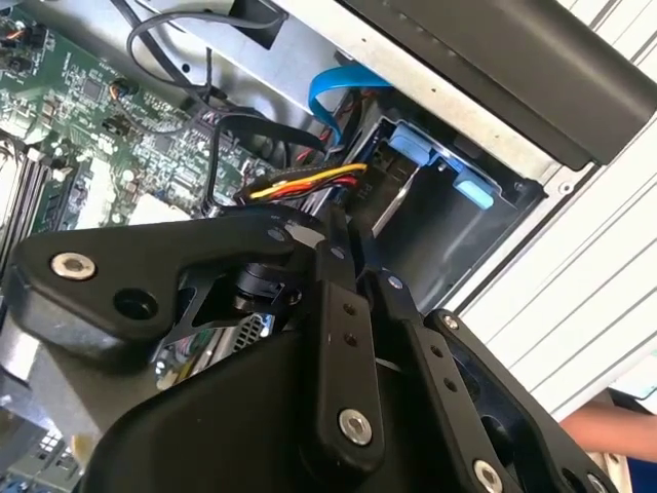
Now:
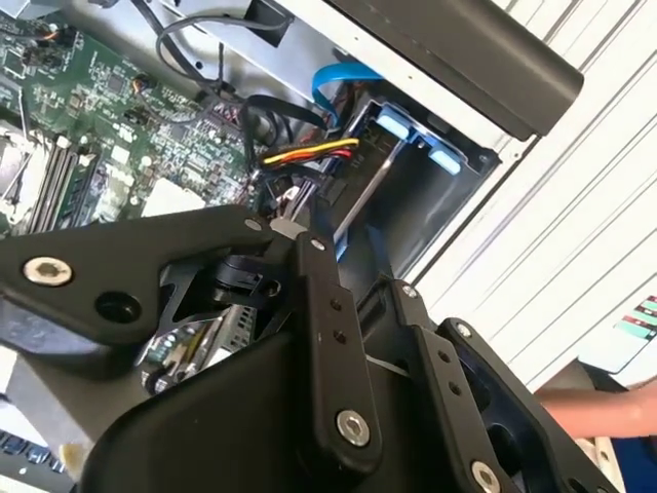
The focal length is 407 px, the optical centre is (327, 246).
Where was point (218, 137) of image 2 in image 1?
[207, 149]
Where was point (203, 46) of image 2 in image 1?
[190, 47]
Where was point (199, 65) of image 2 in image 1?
[186, 68]
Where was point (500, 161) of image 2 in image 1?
[545, 195]
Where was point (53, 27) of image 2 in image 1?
[20, 25]
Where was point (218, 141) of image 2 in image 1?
[207, 153]
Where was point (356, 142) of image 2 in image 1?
[364, 167]
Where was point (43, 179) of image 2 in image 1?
[16, 193]
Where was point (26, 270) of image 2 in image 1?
on the gripper
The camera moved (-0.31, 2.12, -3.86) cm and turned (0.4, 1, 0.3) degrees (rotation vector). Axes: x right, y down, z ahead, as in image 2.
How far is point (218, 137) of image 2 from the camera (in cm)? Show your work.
In image 1: (207, 149)
Lens distortion: small
With the camera's turn undone = (207, 149) rotated by (-0.4, -1, -0.3) degrees = (199, 152)
Disparity in x = 199 - 218 = -19 px
Pixels from centre = 199 - 327 = -128 px
Depth = (focal length × move right - pixels from centre × move ahead) / disparity = (407 × (-0.31) - (-128) × (-3.86)) / (-19) = (-126.17 - 494.08) / (-19) = -620.25 / (-19) = 32.6 cm
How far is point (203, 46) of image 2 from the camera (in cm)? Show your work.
In image 1: (190, 47)
Lens distortion: small
With the camera's turn undone = (190, 47) rotated by (-0.4, -1, -0.3) degrees = (181, 50)
Disparity in x = 181 - 203 = -22 px
Pixels from centre = 181 - 327 = -146 px
Depth = (focal length × move right - pixels from centre × move ahead) / disparity = (407 × (-0.31) - (-146) × (-3.86)) / (-22) = (-126.17 - 563.56) / (-22) = -689.73 / (-22) = 31.4 cm
